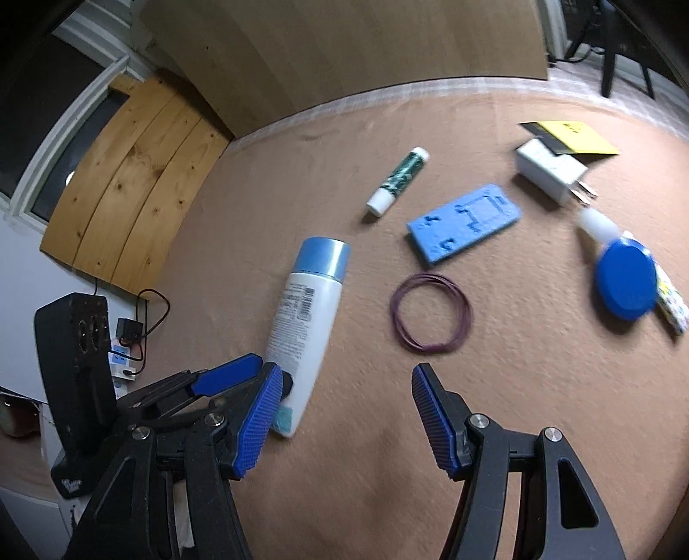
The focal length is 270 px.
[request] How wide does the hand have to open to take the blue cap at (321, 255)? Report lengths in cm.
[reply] About 3.6 cm.
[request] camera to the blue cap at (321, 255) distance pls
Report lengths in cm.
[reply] About 18.3 cm.
